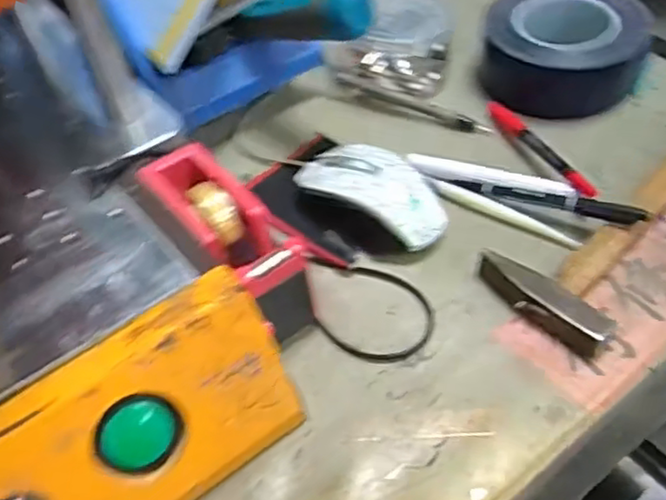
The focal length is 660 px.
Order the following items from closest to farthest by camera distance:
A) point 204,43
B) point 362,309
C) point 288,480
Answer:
1. point 288,480
2. point 362,309
3. point 204,43

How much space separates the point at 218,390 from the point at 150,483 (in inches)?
2.36

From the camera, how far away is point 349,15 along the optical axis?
18.37 inches

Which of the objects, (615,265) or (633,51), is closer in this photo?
(615,265)

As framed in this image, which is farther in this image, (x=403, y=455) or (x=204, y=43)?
(x=204, y=43)

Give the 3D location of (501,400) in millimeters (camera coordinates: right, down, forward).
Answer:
(101, 91, 393)

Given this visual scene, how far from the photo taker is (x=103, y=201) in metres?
0.403

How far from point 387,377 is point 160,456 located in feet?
0.475

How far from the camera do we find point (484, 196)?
49.7 centimetres

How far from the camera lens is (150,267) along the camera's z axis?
14.40 inches

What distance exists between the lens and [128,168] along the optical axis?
1.403 ft

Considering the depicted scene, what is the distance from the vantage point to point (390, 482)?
357 millimetres

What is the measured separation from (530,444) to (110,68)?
1.141 feet

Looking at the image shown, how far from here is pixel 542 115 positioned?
57.1 centimetres

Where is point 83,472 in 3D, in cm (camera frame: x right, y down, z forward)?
(-12.5, 11.2, 32.3)

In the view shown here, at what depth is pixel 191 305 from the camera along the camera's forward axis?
34.4cm

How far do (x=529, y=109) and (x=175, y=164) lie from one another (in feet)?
1.002

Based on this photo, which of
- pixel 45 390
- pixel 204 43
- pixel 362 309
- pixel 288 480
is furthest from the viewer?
pixel 204 43

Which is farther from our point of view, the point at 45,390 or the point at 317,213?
the point at 317,213

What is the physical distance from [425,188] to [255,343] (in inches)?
7.10

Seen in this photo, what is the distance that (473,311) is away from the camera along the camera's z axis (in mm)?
436

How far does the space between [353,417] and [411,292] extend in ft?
0.333

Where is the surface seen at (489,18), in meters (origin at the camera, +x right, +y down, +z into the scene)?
(0.135, -0.199, 0.597)
